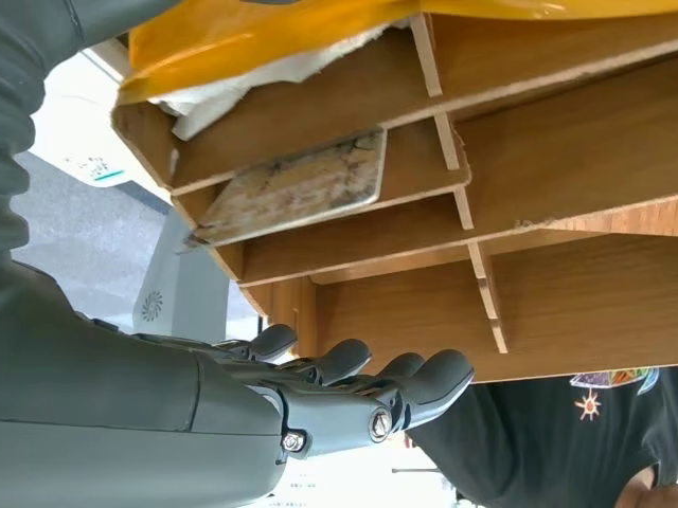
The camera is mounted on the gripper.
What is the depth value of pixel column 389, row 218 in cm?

Approx. 19.1cm

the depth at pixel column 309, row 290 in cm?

Approx. 27.4cm

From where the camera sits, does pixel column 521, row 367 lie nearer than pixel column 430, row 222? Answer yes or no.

No

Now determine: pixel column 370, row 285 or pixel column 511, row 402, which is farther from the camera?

Pixel column 511, row 402

